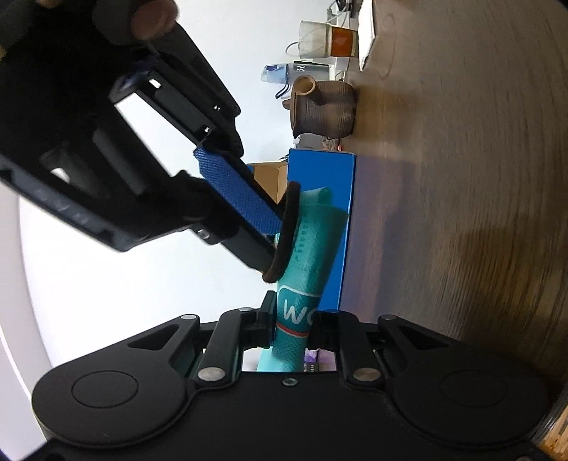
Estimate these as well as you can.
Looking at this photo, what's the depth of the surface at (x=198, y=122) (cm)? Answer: That's 14 cm.
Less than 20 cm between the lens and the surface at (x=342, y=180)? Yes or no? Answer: No.
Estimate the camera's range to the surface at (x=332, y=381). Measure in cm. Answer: 6 cm.
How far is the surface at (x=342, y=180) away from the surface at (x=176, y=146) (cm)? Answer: 65 cm or so.
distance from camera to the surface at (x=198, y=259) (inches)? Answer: 35 in or so.
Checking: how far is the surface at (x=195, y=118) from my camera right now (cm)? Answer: 14 cm or so.
